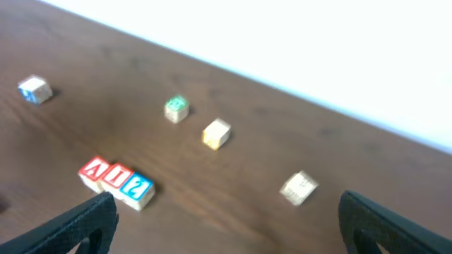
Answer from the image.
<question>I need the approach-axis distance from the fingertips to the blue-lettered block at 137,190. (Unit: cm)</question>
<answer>about 15.2 cm</answer>
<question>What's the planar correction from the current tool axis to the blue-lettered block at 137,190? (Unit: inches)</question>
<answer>left: 4.3 in and down: 4.7 in</answer>
